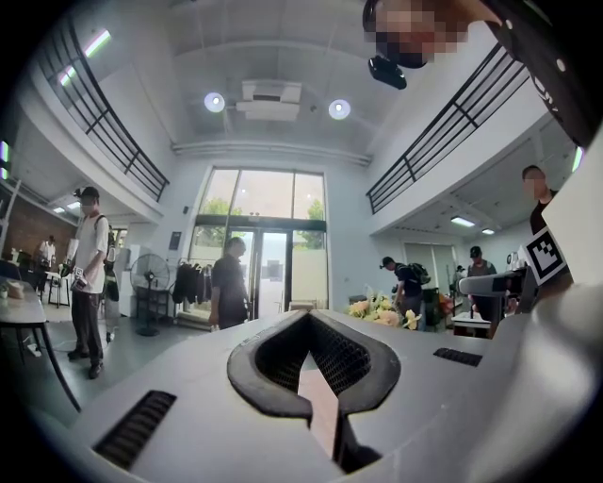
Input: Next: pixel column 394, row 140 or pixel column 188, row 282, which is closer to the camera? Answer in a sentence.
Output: Depth-wise, of pixel column 394, row 140 and pixel column 188, row 282, the nearer is pixel column 188, row 282.
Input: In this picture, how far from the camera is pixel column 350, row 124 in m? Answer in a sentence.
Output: The camera sees pixel column 350, row 124 at a depth of 3.45 meters.
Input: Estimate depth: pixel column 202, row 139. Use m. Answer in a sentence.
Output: Relative to the camera, pixel column 202, row 139 sits at a depth of 3.30 meters.
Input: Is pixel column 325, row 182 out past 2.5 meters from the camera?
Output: yes
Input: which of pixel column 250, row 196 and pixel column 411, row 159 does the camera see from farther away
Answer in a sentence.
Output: Of pixel column 250, row 196 and pixel column 411, row 159, the more remote from the camera is pixel column 250, row 196.
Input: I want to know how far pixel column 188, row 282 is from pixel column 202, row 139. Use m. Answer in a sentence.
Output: The real-world distance between pixel column 188, row 282 and pixel column 202, row 139 is approximately 4.20 meters.
